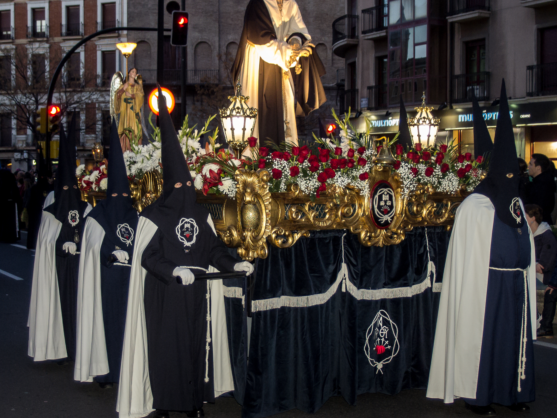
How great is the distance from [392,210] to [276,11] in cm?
241

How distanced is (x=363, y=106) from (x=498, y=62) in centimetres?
696

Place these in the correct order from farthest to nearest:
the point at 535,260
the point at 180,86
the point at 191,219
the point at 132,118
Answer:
the point at 180,86 → the point at 132,118 → the point at 535,260 → the point at 191,219

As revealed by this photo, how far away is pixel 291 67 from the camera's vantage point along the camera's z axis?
7.04 m

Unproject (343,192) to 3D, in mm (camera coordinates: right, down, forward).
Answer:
(525, -132, 5703)

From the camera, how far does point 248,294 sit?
5341 mm

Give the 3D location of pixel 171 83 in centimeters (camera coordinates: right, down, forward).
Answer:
(-662, -774, 4371)

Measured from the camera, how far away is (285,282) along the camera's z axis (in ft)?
18.3

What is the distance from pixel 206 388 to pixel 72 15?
156ft

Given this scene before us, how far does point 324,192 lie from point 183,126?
5.24ft

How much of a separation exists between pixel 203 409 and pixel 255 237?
4.73ft

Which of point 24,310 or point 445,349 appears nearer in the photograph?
point 445,349

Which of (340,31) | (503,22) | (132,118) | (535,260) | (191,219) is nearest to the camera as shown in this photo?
(191,219)

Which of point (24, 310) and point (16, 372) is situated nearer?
point (16, 372)

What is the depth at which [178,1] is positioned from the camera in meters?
42.9

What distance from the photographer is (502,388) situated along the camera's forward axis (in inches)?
213

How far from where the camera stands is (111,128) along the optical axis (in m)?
6.79

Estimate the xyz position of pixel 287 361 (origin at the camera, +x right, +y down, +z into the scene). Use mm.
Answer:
(74, 1192, 5554)

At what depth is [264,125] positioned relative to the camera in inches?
275

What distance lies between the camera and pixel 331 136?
644cm

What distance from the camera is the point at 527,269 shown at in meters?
5.71

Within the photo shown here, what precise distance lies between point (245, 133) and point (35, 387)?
292 cm

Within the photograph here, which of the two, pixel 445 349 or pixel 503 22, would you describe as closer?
pixel 445 349
